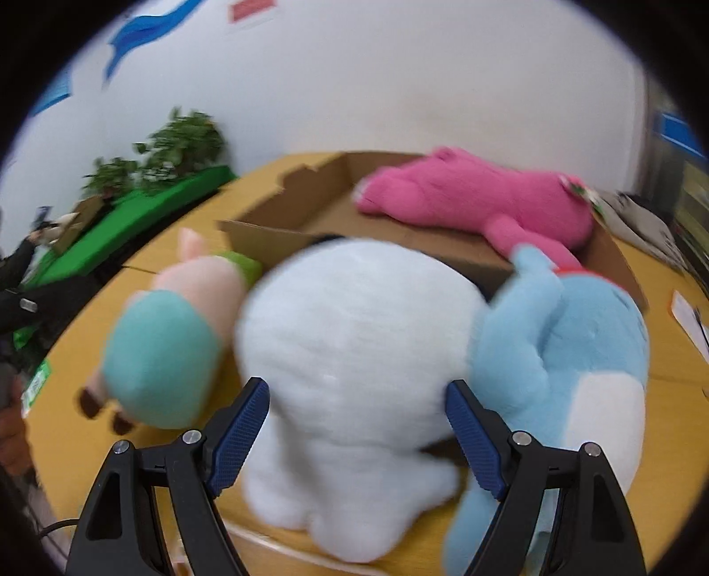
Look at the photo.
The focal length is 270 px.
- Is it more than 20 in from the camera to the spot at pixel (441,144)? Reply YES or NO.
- YES
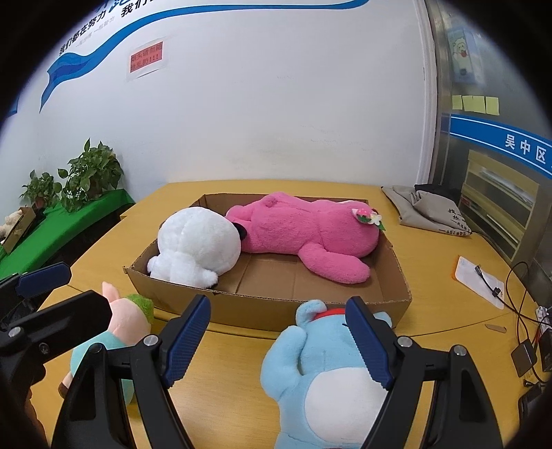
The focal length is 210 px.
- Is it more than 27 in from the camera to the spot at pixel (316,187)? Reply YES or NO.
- YES
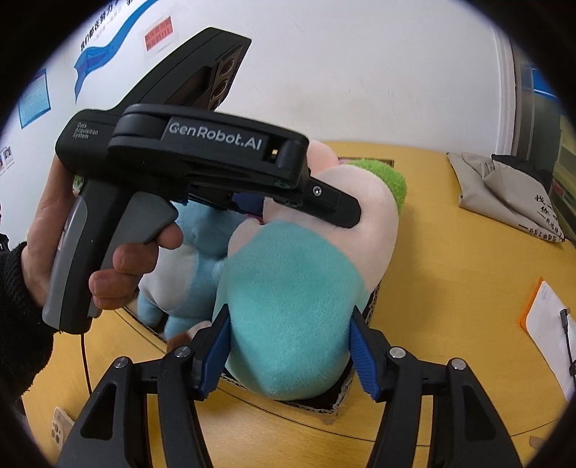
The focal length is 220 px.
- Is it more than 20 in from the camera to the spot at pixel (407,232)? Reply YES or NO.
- NO
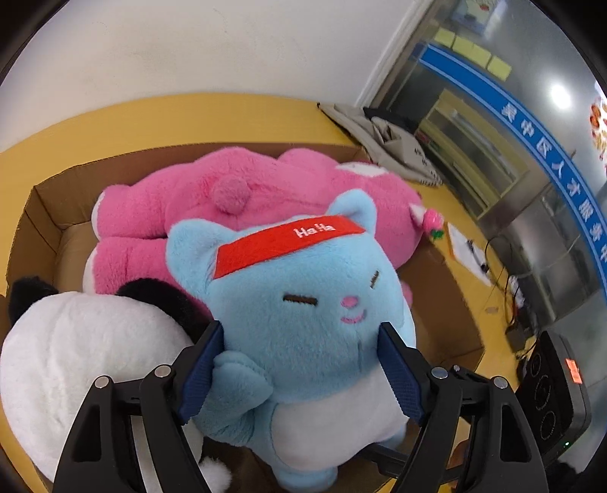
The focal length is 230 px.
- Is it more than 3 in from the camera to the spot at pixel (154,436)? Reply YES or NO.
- NO
